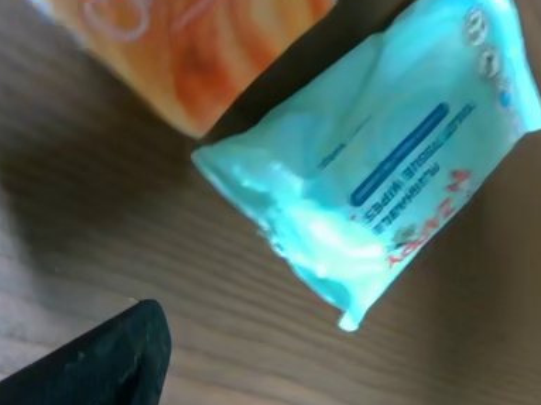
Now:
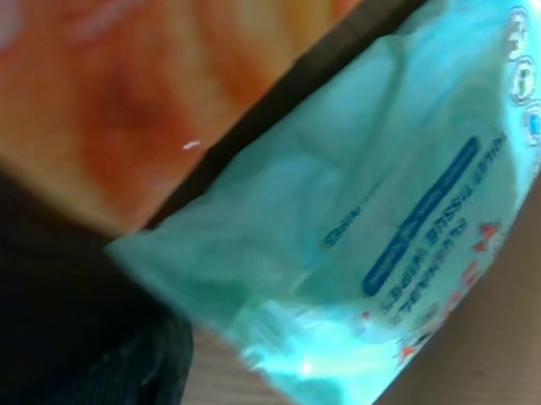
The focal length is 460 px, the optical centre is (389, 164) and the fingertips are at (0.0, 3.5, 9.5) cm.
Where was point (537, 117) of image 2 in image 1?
[507, 93]
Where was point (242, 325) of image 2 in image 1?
[271, 220]
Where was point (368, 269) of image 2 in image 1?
[354, 187]
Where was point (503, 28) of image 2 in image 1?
[461, 23]
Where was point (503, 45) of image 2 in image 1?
[463, 36]
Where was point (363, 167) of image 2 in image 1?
[350, 117]
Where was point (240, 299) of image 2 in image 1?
[269, 202]
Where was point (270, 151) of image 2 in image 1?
[287, 108]
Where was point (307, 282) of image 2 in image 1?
[310, 191]
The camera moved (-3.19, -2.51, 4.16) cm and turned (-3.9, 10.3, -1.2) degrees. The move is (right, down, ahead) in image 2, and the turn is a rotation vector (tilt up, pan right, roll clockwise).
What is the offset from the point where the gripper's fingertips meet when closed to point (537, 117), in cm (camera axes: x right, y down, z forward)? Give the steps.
In image 1: (507, 93)
Lens distortion: small
With the camera's turn undone = (507, 93) rotated by (3.9, -10.3, 1.2) degrees = (425, 65)
Disparity in x = 425 - 537 = -112 px
Pixels from centre = 425 - 389 = 36 px
Depth = (focal length · move right - pixels from centre · move ahead) / disparity = (460 · (-3.19) - 36 · 4.16) / (-112) = (-1467.4 - 149.76) / (-112) = -1617.16 / (-112) = 14.4 cm
Right of the camera = (x - centre x) · depth / focal length = (537 - 389) · 14.4 / 460 = 4.6 cm
Down from the camera = (y - centre y) · depth / focal length = (117 - 164) · 14.4 / 460 = -1.5 cm
From the fingertips = (right, down, depth) - fingertips = (4.6, -1.5, 14.4) - (0.0, 3.5, 9.5) = (4.6, -5.0, 4.9) cm
Between the fingers? no
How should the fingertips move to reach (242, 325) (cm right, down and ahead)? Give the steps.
In image 1: (271, 220)
Lens distortion: small
With the camera's turn undone = (271, 220) rotated by (3.9, -10.3, 1.2) degrees = (178, 187)
Disparity in y = 187 - 325 = -138 px
Pixels from centre = 187 - 164 = 23 px
Depth = (focal length · move down - pixels from centre · move ahead) / disparity = (460 · (-2.51) - 23 · 4.16) / (-138) = (-1154.6 - 95.68) / (-138) = -1250.28 / (-138) = 9.1 cm
Right of the camera = (x - centre x) · depth / focal length = (242 - 389) · 9.1 / 460 = -2.9 cm
Down from the camera = (y - centre y) · depth / focal length = (325 - 164) · 9.1 / 460 = 3.2 cm
From the fingertips = (right, down, depth) - fingertips = (-2.9, 3.2, 9.1) - (0.0, 3.5, 9.5) = (-2.9, -0.3, -0.4) cm
Between the fingers? maybe
